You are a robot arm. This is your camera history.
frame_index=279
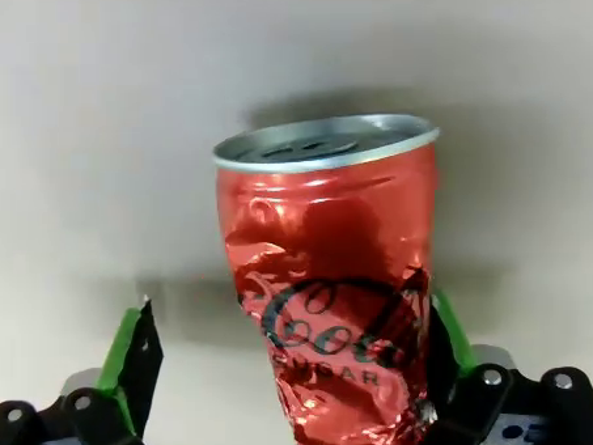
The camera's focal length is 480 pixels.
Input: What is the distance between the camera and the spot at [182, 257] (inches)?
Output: About 5.2 in from the camera.
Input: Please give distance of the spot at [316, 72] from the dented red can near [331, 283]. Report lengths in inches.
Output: roughly 2.0 in
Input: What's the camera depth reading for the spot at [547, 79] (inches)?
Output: Approximately 4.3 in.
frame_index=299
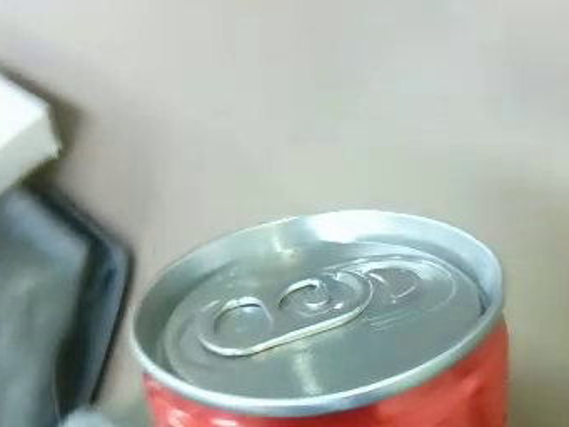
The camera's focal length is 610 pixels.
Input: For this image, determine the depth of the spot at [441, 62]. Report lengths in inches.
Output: Close to 8.8 in.
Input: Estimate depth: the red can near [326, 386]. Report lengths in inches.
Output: Somewhere near 3.8 in.
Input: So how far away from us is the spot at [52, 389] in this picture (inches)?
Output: Roughly 11.6 in.
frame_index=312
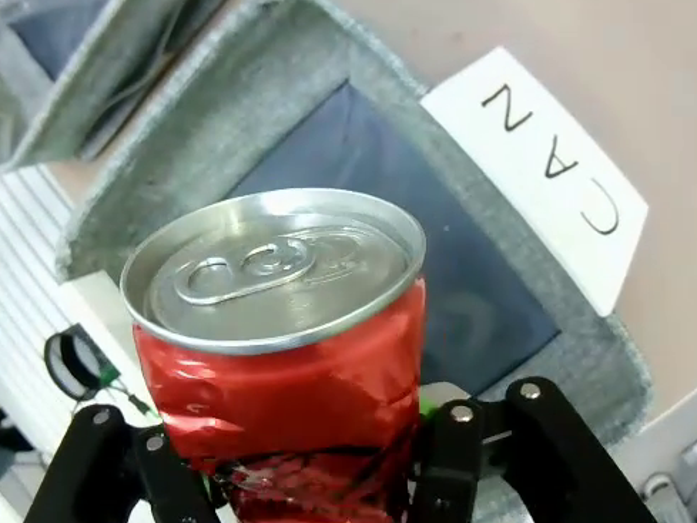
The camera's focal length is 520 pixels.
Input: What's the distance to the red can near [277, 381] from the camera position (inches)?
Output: Roughly 3.8 in.
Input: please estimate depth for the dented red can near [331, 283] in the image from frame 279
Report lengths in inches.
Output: It's roughly 4.0 in from the lens.
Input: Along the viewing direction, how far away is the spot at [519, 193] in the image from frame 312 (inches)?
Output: It's roughly 8.4 in from the lens.
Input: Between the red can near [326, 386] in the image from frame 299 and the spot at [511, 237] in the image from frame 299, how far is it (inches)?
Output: Best guess: 5.7 in.
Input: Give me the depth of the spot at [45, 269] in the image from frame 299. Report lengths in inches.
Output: 10.7 in or so.
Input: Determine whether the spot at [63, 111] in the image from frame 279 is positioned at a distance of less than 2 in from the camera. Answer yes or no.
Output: No.
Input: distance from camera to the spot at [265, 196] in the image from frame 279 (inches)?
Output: Maybe 3.9 in.
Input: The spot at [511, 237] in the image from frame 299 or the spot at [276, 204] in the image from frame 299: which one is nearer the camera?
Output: The spot at [511, 237] in the image from frame 299 is nearer the lens.
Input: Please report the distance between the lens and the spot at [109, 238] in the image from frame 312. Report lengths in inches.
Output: Looks like 12.2 in.
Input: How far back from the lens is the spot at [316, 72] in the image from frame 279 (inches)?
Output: Somewhere near 4.4 in.
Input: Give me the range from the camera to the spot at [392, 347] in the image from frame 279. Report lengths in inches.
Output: The depth is 4.2 in.
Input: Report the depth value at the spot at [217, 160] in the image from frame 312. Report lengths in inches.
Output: Close to 12.2 in.
